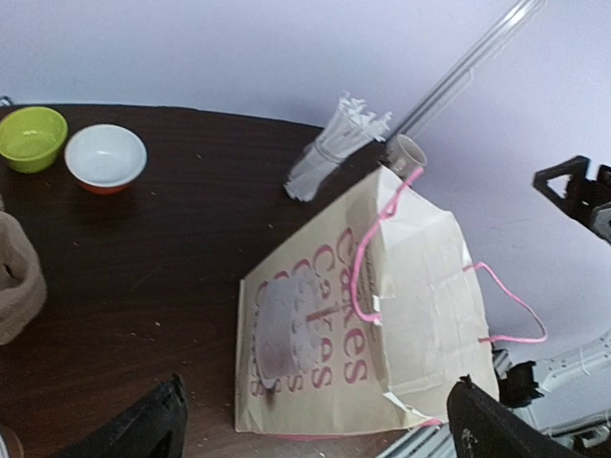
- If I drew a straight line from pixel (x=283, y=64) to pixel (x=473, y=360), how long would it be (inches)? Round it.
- roughly 24 inches
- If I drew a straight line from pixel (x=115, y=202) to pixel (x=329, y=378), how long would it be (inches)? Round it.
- roughly 15 inches
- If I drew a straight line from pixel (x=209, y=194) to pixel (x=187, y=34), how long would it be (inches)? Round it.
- roughly 11 inches
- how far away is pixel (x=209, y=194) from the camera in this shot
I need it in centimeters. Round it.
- roughly 50 centimeters
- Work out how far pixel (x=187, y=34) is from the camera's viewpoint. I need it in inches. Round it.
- roughly 18 inches
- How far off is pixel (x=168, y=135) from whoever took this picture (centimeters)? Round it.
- roughly 51 centimeters
